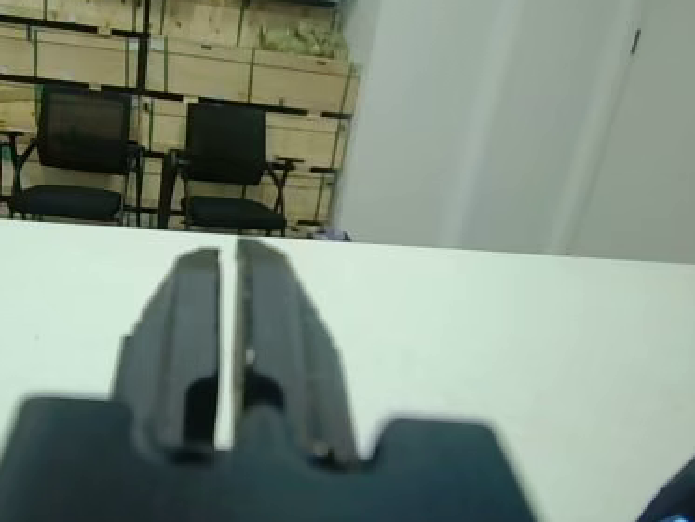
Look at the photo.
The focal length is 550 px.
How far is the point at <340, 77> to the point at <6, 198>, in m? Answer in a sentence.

Taking depth into account, the point at <340, 77> and the point at <6, 198> are 1.65 metres apart.

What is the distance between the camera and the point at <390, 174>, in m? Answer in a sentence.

By my estimate, the point at <390, 174> is 2.72 metres from the camera.

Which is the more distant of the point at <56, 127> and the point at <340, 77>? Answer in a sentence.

Between the point at <56, 127> and the point at <340, 77>, the object deeper in the scene is the point at <340, 77>.

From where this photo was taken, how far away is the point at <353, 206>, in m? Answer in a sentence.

Along the camera's viewing axis, the point at <353, 206> is 2.73 metres out.

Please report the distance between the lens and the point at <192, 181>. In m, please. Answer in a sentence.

The camera sees the point at <192, 181> at a depth of 2.49 metres.

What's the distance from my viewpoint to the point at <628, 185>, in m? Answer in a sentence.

Relative to the camera, the point at <628, 185> sits at a depth of 2.64 metres.

